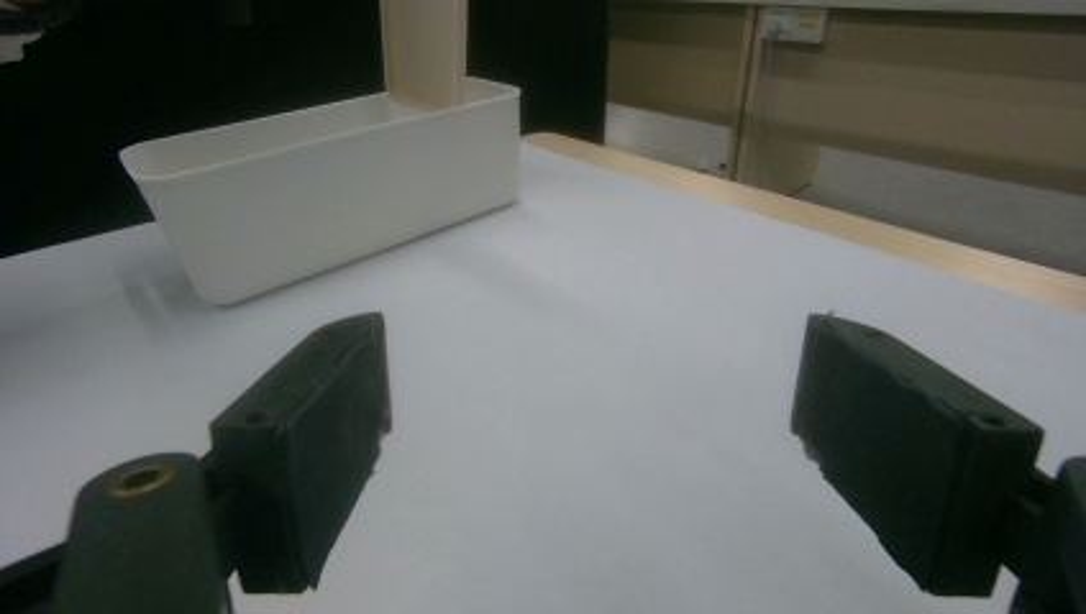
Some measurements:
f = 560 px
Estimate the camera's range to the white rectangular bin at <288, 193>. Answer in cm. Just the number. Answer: 35.8
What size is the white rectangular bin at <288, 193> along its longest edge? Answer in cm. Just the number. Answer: 25.3
